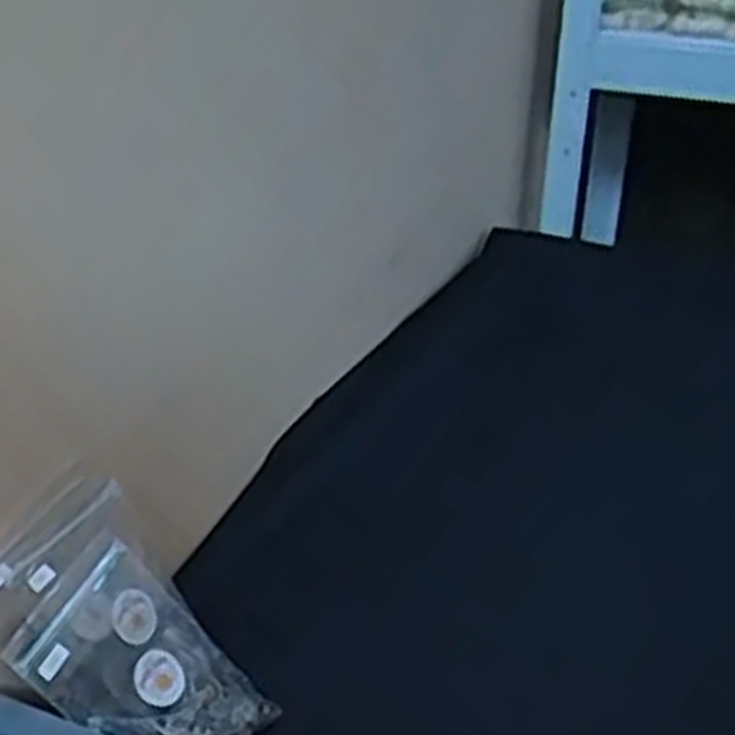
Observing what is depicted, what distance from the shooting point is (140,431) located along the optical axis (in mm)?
1590

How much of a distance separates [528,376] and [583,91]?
0.701 m

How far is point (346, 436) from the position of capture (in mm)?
2038

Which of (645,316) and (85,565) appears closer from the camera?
(85,565)

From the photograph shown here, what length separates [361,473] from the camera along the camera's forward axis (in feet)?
6.804

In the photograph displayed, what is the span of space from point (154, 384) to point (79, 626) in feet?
3.011

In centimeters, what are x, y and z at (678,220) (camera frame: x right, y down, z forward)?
(38.1, -17.6, 147.1)

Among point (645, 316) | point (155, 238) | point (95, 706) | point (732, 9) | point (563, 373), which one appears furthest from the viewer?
point (563, 373)

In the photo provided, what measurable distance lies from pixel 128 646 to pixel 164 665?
0.023 meters

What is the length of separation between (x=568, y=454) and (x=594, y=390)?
0.473 ft

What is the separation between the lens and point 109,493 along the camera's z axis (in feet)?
2.107

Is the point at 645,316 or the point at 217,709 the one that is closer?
the point at 217,709

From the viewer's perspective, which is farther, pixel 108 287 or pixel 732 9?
pixel 108 287

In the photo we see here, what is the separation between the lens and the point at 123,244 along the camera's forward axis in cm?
135.3

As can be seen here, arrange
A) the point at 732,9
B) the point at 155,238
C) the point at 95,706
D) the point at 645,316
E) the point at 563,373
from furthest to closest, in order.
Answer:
the point at 563,373, the point at 645,316, the point at 155,238, the point at 732,9, the point at 95,706

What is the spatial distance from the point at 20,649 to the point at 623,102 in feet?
3.007

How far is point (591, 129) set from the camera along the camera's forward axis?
1.294 meters

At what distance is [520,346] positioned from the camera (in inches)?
72.60

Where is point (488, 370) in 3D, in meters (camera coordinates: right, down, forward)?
(0.196, 0.009, 1.904)

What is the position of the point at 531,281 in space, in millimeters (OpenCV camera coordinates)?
(239, -122, 1737)

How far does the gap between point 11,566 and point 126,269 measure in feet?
2.690

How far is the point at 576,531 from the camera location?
6.629 ft

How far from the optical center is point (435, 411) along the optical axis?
6.432 ft
